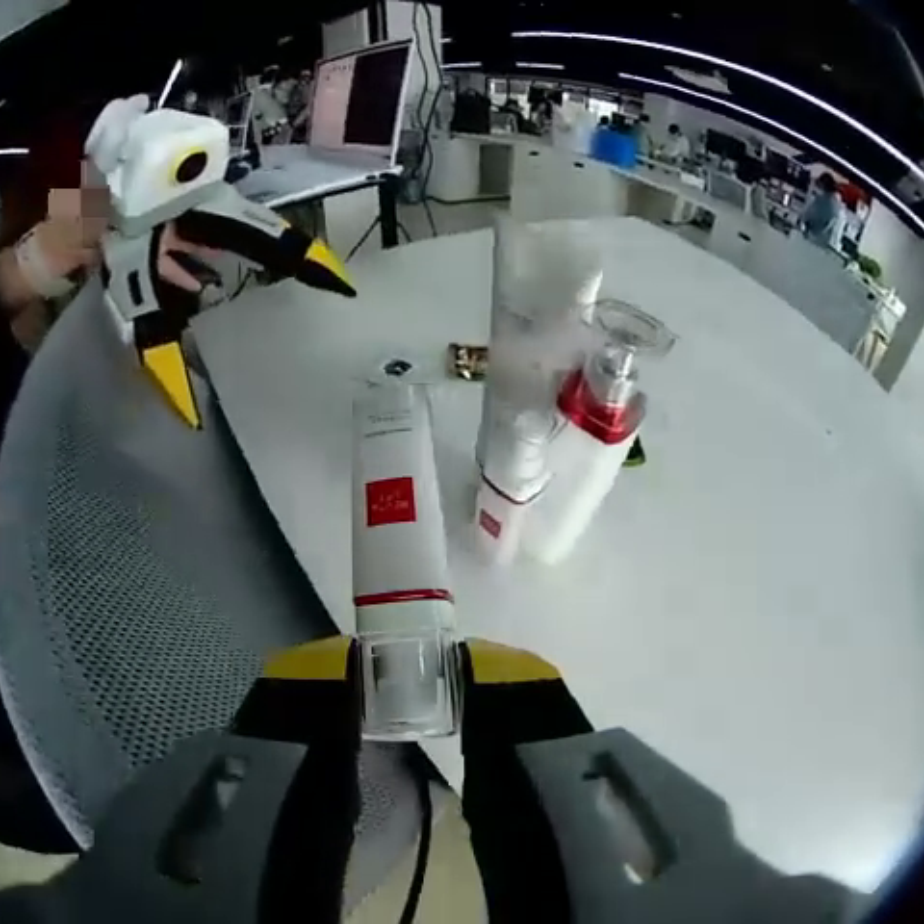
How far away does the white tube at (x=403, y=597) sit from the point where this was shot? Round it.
Close to 11 centimeters.
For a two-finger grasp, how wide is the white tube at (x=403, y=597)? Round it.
Probably around 3 centimeters.
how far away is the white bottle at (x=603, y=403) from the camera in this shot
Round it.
The white bottle at (x=603, y=403) sits about 16 centimeters away.
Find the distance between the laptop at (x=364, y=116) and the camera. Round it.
It's 50 centimeters away.
